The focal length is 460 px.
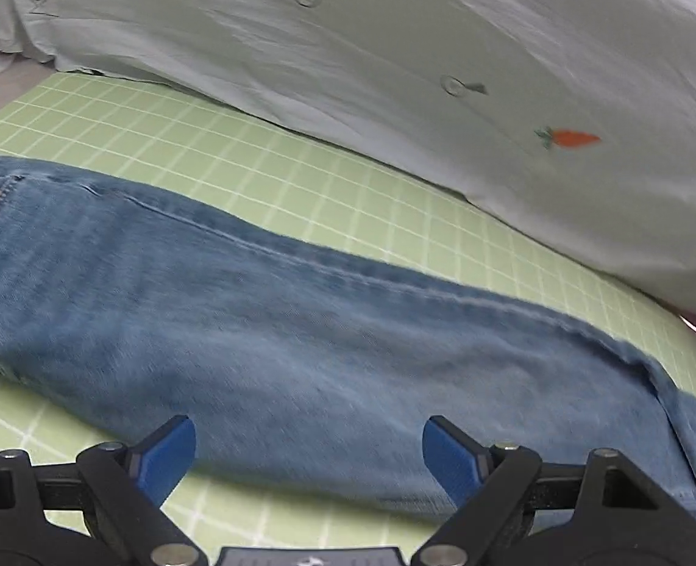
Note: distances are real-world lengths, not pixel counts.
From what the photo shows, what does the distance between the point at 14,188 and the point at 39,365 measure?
0.146 metres

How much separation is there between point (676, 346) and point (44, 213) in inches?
30.52

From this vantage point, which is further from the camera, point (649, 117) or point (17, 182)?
point (649, 117)

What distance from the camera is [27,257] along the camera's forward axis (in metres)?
0.237

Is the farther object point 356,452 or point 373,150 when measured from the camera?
point 373,150

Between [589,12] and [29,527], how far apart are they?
1.651 feet

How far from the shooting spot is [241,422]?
0.765ft

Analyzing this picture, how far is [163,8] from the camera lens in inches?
17.63

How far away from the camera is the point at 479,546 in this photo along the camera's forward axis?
0.196ft

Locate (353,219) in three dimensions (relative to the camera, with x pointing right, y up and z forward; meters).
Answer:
(0.005, 0.063, 0.449)

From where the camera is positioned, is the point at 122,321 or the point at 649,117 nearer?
the point at 122,321

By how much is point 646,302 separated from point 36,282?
2.432ft

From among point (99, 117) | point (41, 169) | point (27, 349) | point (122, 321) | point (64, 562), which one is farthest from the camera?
point (99, 117)

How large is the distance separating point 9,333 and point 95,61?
1.520ft

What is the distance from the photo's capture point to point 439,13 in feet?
1.280

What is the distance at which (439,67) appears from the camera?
443 millimetres

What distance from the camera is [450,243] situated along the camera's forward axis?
480 millimetres

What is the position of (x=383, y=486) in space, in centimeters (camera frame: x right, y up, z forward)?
(2.2, -12.0, 24.8)

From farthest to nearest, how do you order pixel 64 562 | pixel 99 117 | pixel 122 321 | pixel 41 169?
pixel 99 117 > pixel 41 169 > pixel 122 321 > pixel 64 562

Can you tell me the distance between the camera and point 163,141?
0.439 m

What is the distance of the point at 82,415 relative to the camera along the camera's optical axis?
0.683 feet

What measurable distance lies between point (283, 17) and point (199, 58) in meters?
0.121

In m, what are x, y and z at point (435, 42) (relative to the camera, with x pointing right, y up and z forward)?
(0.095, 0.251, 0.420)
